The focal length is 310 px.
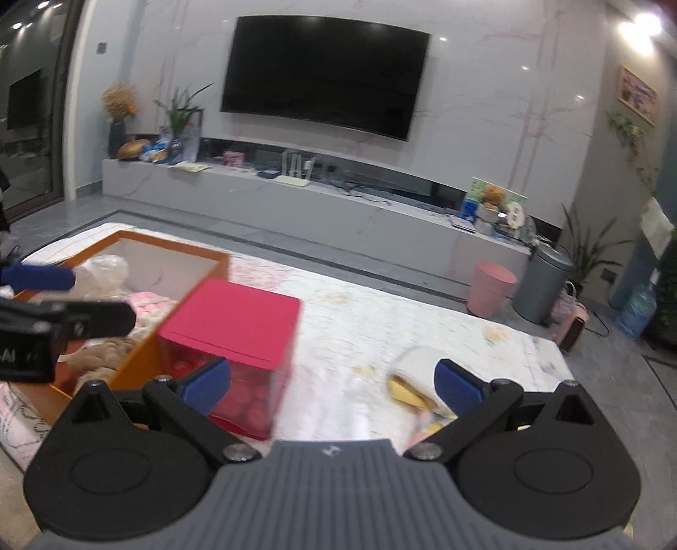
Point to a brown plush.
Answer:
[99,353]

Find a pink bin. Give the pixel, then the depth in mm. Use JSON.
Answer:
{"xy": [491, 291], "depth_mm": 1353}

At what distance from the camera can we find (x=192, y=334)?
0.864 ft

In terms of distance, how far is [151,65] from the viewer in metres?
1.685

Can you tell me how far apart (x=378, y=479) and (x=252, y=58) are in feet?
6.848

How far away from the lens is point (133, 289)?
0.459 metres

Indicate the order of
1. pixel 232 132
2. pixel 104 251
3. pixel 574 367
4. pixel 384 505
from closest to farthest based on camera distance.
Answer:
pixel 384 505, pixel 104 251, pixel 574 367, pixel 232 132

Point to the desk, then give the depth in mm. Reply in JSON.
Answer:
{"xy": [360, 313], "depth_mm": 557}

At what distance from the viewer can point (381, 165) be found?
1.786 meters

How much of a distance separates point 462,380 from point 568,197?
7.032ft

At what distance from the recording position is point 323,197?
168.4 centimetres

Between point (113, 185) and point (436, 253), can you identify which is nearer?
point (436, 253)

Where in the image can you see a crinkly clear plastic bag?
(103, 268)

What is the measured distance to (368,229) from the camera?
5.615 ft

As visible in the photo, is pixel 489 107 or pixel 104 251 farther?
pixel 489 107

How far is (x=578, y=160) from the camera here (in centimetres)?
143.9

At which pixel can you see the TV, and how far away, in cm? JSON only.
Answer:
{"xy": [326, 73], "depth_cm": 149.2}

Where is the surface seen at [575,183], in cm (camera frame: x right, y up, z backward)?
(153.6, 65.8, -150.8)

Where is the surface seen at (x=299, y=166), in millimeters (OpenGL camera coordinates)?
(-212, 733, -1828)

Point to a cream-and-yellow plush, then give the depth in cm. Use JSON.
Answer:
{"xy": [408, 380], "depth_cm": 37.9}

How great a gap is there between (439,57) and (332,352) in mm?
1792

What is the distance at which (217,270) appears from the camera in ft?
1.233

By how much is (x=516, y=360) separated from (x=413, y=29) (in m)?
1.717
